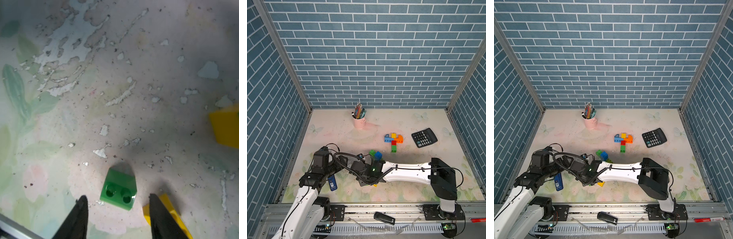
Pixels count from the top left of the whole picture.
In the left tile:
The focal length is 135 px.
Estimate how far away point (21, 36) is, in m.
0.157
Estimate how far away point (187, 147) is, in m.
0.147
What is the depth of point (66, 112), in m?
0.156
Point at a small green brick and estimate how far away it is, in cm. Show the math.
Position in the image: (118, 191)
Opposite edges: (104, 182), (136, 194)
Size in the image = √((136 − 104)² + (194 − 182)²) = 34 px
Physical size ≈ 3.1 cm
Depth = focal length × physical size ÷ size in the image = 135 × 3.1 ÷ 34 = 12.3 cm
